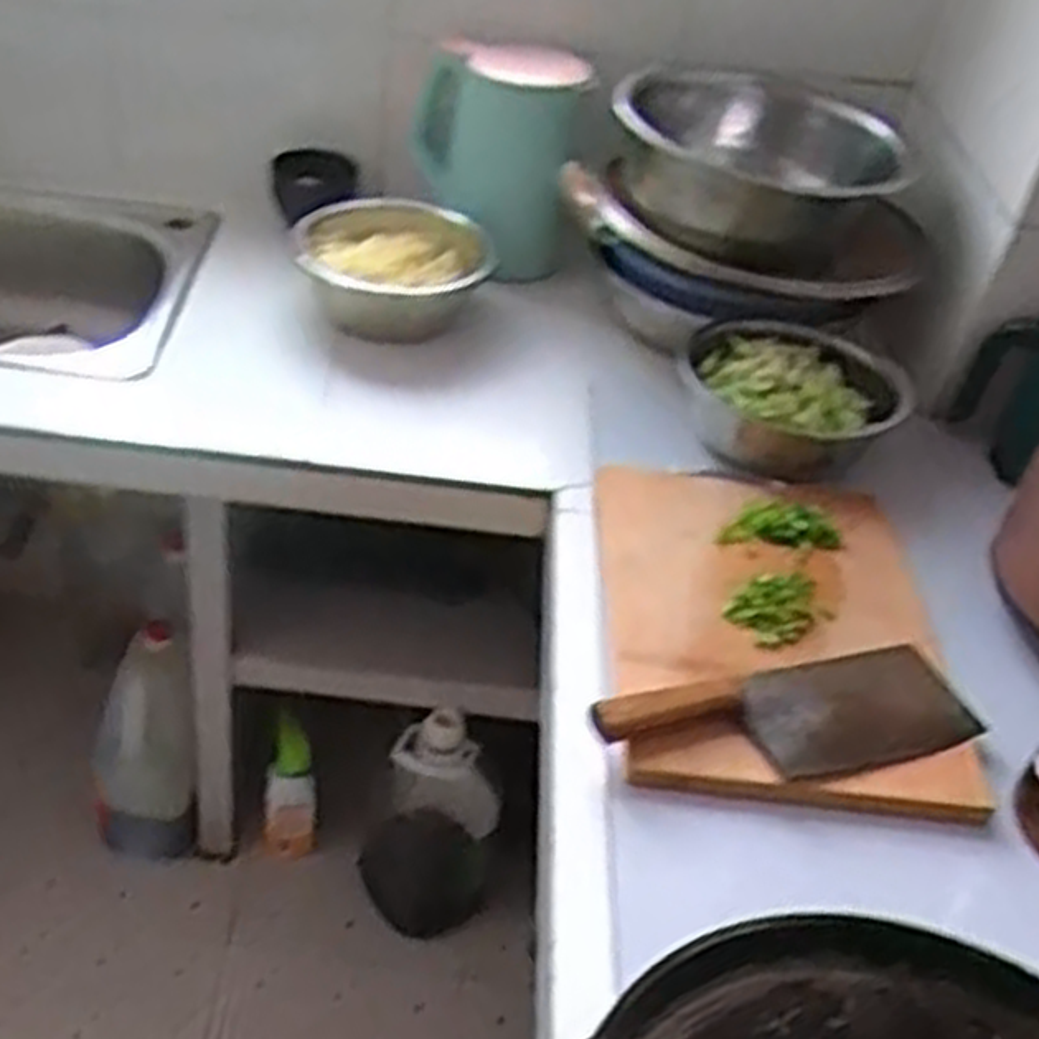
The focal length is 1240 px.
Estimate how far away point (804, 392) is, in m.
1.121
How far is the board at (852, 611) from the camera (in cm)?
96.8
